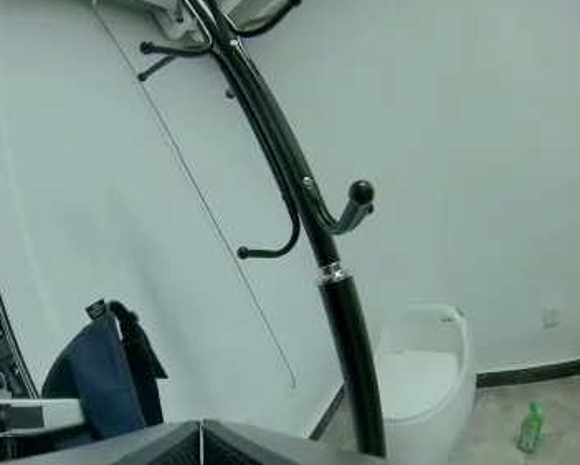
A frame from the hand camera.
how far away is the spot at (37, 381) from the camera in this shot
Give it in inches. 12.2
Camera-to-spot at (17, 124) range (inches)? 19.3
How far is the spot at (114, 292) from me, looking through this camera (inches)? 23.1
